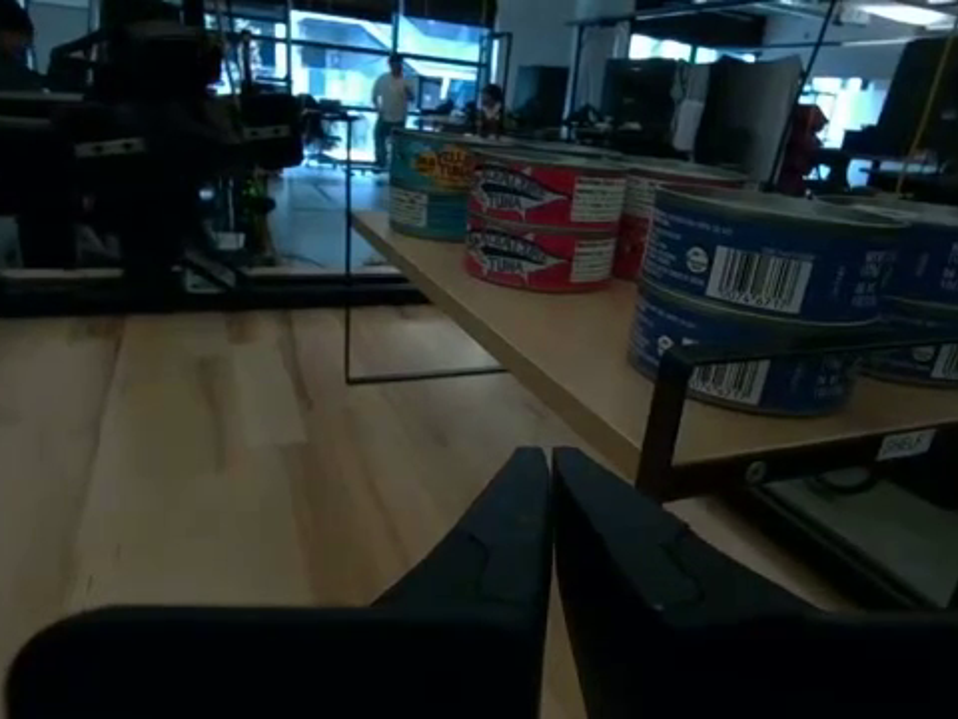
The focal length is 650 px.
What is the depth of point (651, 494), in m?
0.176
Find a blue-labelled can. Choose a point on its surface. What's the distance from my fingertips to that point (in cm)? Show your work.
Where the fingertips would meet: pixel (548, 473), depth ≈ 10.9 cm
Blue-labelled can: pixel (783, 258), depth ≈ 19.8 cm
Ahead = object depth − fingertip depth = 19.8 − 10.9 = 8.9 cm
Right of the fingertips ≈ 8.1 cm
Down from the fingertips ≈ -5.1 cm
Distance = √(ahead² + right² + down²) = √(8.9² + 8.1² + (-5.1)²) = 13.1 cm
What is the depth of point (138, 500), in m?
0.377
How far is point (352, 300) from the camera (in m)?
0.765
